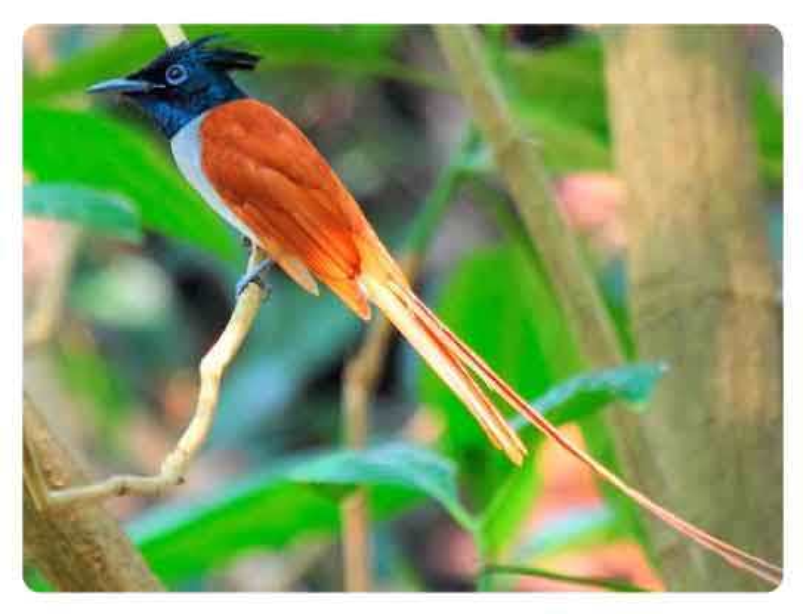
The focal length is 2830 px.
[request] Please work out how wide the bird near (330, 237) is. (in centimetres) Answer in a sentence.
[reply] The width of the bird near (330, 237) is 5.5 cm.
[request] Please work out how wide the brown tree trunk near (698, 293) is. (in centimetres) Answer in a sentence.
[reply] The width of the brown tree trunk near (698, 293) is 5.7 cm.
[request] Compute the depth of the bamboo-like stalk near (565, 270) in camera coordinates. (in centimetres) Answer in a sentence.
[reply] From where the picture was taken, the bamboo-like stalk near (565, 270) is about 109.8 cm away.
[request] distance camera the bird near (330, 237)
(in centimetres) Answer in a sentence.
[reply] The camera is separated from the bird near (330, 237) by 110.5 cm.
